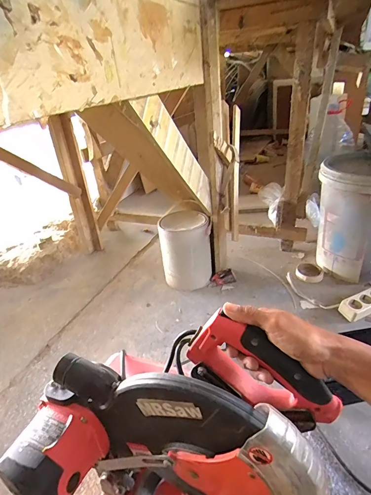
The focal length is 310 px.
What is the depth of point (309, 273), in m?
1.125
